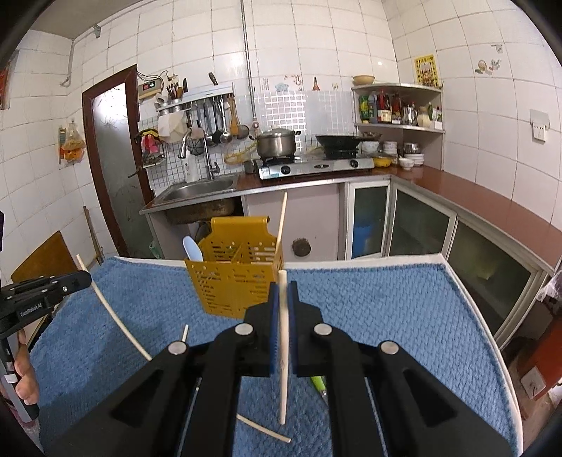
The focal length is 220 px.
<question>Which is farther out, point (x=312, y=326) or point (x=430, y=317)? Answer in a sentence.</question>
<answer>Point (x=430, y=317) is the more distant one.</answer>
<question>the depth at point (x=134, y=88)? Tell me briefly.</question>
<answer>116.0cm or so.</answer>
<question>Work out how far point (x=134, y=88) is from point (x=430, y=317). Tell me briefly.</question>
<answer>Estimated: 215.5cm.</answer>
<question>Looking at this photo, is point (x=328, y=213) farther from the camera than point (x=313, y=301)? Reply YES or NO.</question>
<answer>YES</answer>
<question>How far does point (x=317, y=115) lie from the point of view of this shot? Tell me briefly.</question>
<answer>Somewhere near 152.6cm.</answer>
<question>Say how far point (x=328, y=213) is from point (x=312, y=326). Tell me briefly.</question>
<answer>About 128.3cm, straight-line.</answer>
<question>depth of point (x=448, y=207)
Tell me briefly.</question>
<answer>Looks like 76.6cm.</answer>
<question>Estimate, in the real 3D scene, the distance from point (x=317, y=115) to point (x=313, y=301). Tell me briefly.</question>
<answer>Somewhere around 155.6cm.</answer>
